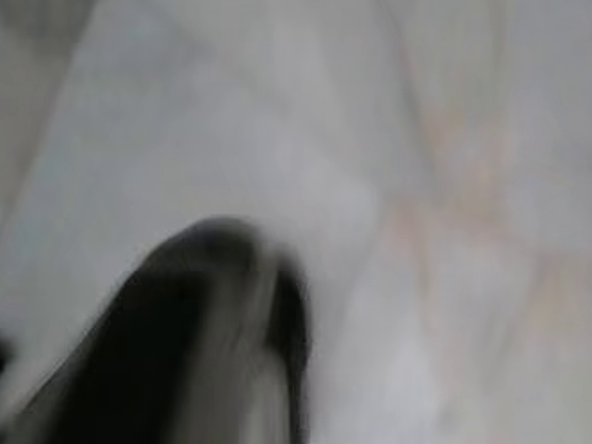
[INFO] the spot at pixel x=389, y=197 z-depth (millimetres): 650
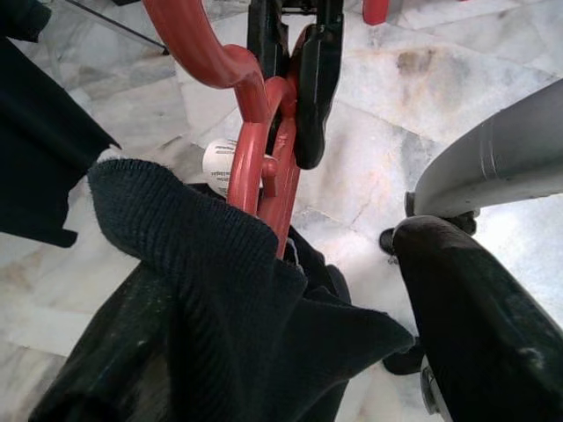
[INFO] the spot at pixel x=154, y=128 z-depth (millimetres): 1086
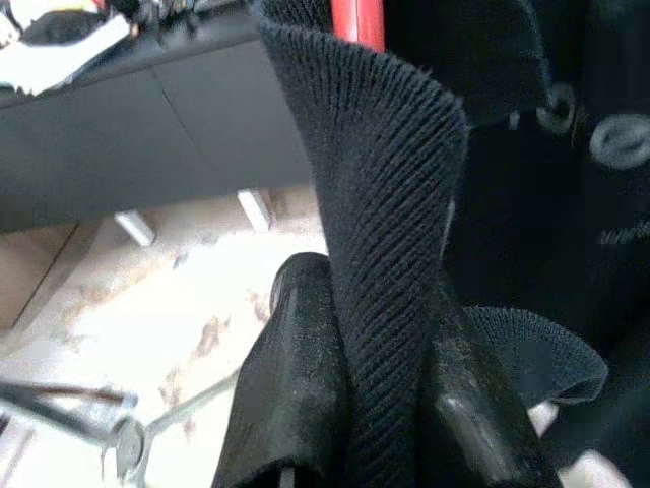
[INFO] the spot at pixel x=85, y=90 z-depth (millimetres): 792
